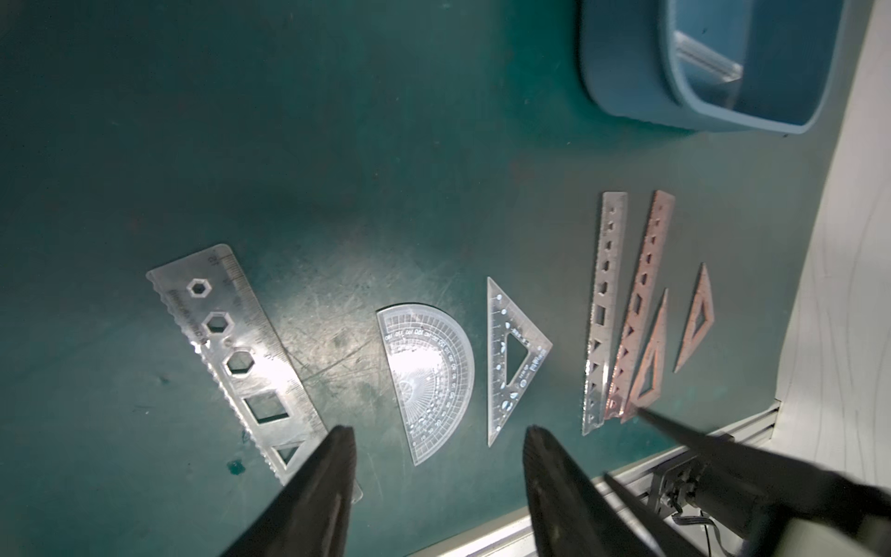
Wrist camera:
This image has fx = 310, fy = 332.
Query: After a left-right flip of the picture, where would the wide stencil ruler at <242, 346> sit relative to the protractor at <430, 377>: right or left? Answer in JSON.
Result: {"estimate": "right"}
Query: If a person has spotted the protractor at <430, 377>, is looking rightward in the picture the right advice for finding the wide stencil ruler at <242, 346>? Answer in JSON.
Result: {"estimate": "no"}
